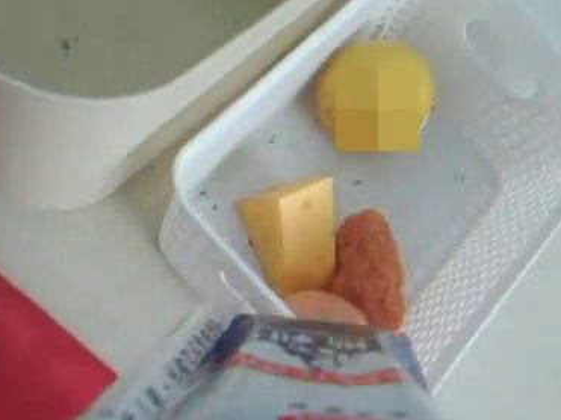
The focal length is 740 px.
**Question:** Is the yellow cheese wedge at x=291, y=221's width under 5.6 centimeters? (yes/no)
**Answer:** Yes.

